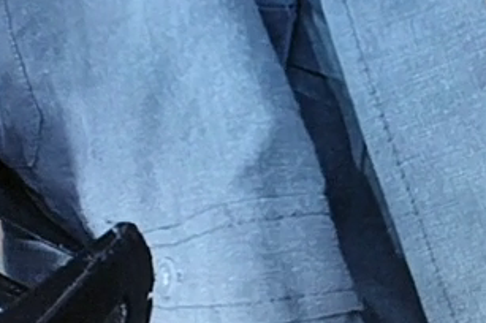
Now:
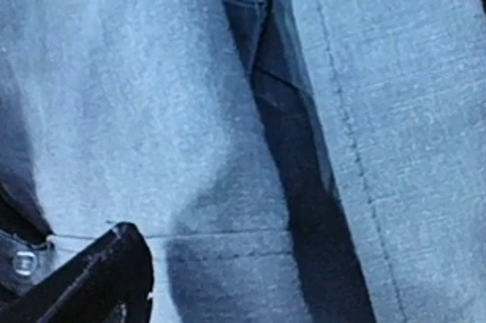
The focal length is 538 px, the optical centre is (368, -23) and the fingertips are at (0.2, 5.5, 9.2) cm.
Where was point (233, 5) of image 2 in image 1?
[265, 11]
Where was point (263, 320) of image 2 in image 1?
[306, 273]
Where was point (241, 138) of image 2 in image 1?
[280, 114]
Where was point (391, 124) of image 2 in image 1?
[413, 93]
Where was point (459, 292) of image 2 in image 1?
[484, 240]
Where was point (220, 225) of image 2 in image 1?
[265, 191]
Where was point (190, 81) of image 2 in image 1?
[233, 69]
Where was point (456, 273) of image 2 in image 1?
[479, 222]
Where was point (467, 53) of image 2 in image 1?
[472, 26]
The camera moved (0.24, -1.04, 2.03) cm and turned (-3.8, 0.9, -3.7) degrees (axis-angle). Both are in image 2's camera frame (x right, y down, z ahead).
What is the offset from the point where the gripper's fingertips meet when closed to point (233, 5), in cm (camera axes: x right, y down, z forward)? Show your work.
Same point in image 1: (265, 11)
Lens distortion: small
Without the rotation = (265, 11) rotated by (3.8, -0.9, 3.7) degrees = (256, -32)
Shift in y = -32 - 5 = -37 px
Pixels from centre = -32 - (-23) = -9 px
Depth = (focal length * move down - pixels from centre * move ahead) / shift = (538 * (-1.04) - (-9) * 2.03) / (-37) = (-559.52 - (-18.27)) / (-37) = -541.25 / (-37) = 14.6 cm
Right of the camera = (x - centre x) * depth / focal length = (233 - 368) * 14.6 / 538 = -3.7 cm
Down from the camera = (y - centre y) * depth / focal length = (5 - (-23)) * 14.6 / 538 = 0.8 cm
Offset = (right, down, depth) - fingertips = (-3.7, 0.8, 14.6) - (0.2, 5.5, 9.2) = (-3.9, -4.7, 5.4) cm
Between the fingers? no
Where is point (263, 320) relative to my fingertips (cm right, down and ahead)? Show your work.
Same point in image 1: (306, 273)
Lens distortion: too large to triangulate
Depth by eye: about 9.1 cm
Right of the camera: about -2.1 cm
Down from the camera: about 6.8 cm
Offset = (right, down, depth) - fingertips = (-2.1, 6.8, 9.1) - (0.2, 5.5, 9.2) = (-2.3, 1.3, -0.1) cm
Between the fingers? maybe
